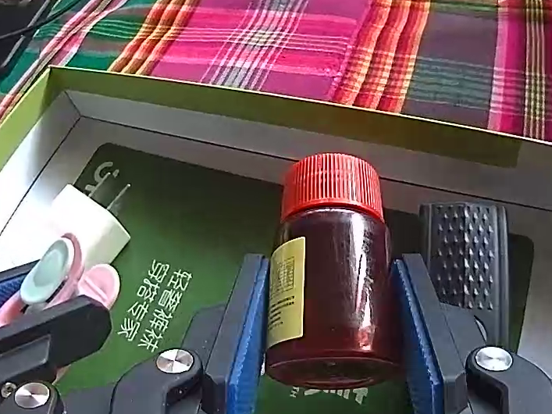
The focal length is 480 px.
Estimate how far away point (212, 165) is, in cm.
18.9
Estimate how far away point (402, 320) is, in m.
0.100
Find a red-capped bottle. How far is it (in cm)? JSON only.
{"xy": [332, 334], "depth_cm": 9.3}
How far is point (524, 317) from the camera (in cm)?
13.5
